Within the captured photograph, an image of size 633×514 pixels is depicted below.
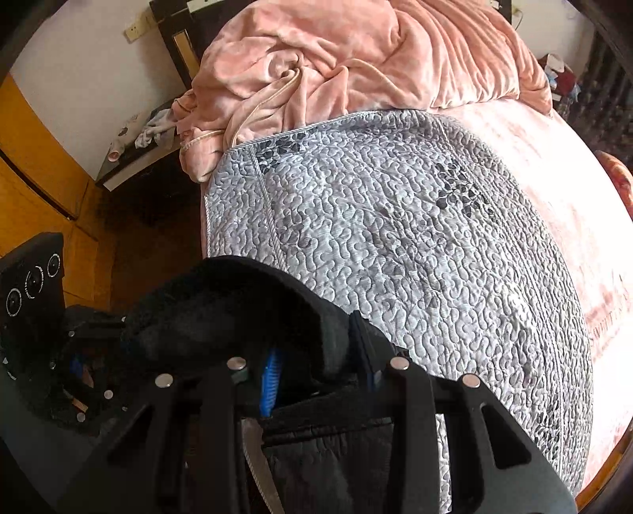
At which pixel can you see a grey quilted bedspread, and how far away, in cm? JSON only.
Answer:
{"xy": [395, 253], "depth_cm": 41.3}

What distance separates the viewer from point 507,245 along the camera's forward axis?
387 mm

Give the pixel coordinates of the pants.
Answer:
(245, 312)

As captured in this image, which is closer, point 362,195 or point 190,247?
point 362,195

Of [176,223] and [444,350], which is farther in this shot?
[176,223]

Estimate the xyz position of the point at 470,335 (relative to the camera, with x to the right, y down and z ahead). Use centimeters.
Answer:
(26.3, 13.0, 33.9)

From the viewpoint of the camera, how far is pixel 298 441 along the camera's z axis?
0.276m

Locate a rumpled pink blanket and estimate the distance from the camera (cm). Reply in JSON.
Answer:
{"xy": [356, 59], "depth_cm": 42.0}

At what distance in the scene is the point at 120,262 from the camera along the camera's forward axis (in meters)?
1.067

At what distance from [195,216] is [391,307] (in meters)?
1.063

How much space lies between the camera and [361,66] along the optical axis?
425 mm

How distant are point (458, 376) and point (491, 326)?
10.9 cm

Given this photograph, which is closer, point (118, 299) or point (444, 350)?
point (444, 350)

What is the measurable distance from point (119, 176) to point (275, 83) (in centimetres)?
82.4

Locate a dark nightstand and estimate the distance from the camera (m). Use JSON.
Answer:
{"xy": [138, 166], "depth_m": 0.756}

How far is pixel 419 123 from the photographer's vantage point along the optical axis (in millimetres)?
495

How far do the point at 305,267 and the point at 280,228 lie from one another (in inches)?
3.84

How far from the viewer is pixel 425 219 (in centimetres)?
43.0

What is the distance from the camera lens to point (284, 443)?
0.908 feet

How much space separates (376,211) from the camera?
451 millimetres

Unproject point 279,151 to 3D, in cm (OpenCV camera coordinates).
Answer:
(-8.5, -25.2, 52.3)

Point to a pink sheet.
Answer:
(565,190)
